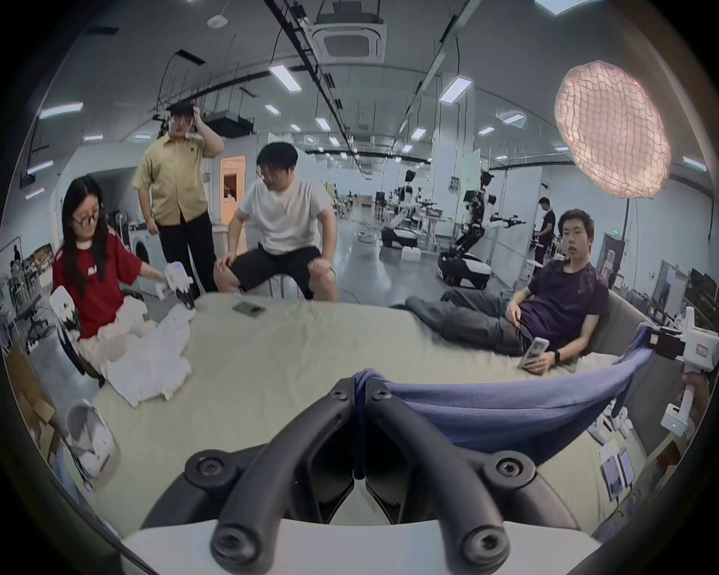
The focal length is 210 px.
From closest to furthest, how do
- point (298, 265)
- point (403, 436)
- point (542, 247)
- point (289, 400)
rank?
point (403, 436) → point (289, 400) → point (298, 265) → point (542, 247)

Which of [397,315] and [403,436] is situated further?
[397,315]

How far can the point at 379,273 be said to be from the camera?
281.0cm

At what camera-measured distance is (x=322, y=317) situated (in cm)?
90.4

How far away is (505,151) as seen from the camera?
5112mm

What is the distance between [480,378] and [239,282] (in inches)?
51.67

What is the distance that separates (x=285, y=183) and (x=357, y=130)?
23.637ft

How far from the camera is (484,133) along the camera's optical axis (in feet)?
15.746

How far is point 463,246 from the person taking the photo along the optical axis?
2.536 m

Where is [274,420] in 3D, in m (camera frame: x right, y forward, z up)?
(-0.216, 0.439, -0.335)

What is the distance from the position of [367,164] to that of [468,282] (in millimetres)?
5946

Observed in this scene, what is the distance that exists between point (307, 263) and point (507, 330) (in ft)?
3.671

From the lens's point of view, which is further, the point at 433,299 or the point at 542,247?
the point at 542,247

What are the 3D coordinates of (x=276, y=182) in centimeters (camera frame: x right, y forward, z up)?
(-44.1, 98.3, 56.3)

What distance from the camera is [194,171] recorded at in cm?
106.7

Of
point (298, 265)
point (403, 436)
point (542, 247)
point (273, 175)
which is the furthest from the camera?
point (542, 247)

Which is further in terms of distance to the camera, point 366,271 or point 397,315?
point 366,271

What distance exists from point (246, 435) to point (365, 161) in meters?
7.782

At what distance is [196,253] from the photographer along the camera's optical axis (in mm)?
1335

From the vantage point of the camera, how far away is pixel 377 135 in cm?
619.7

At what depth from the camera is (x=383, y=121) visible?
567.8cm

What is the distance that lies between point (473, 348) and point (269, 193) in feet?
4.240

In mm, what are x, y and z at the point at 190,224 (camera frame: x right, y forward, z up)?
(-1260, 1199, 470)
